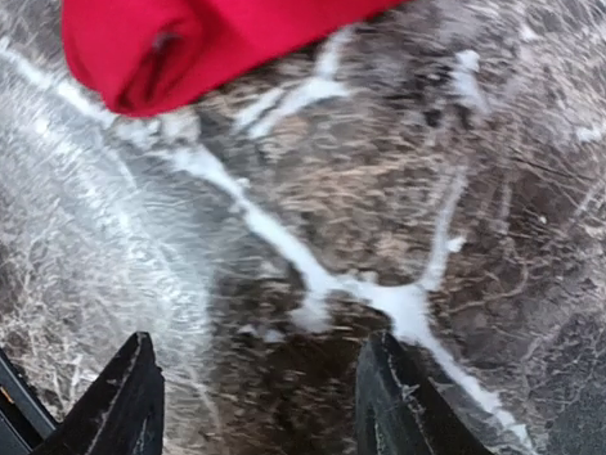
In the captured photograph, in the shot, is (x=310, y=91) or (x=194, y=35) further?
(x=310, y=91)

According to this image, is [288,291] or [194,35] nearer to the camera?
[194,35]

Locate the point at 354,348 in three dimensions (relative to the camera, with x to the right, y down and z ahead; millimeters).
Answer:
(15, 35, 122)

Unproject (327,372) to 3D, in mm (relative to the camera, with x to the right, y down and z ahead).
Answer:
(8, 42, 123)

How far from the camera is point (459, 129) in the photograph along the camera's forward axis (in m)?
0.120

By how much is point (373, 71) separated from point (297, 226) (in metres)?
0.049

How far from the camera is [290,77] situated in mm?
119

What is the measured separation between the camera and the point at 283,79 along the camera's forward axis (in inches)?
4.69

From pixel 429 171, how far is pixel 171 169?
0.238ft

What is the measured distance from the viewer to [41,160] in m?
0.119

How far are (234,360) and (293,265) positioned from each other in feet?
0.107

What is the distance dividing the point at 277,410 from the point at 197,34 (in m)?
0.106

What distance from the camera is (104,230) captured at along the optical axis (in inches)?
4.73

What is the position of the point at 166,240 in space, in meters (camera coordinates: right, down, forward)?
(-0.038, 0.004, 0.120)

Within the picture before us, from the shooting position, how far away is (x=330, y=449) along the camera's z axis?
0.406 feet

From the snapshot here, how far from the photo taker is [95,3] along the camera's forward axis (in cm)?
9.2

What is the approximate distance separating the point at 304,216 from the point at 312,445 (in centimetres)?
7.0

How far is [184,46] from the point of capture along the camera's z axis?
100 millimetres

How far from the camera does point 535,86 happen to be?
0.120 meters

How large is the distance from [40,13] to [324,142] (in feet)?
0.344

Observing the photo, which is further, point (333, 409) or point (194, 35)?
point (333, 409)
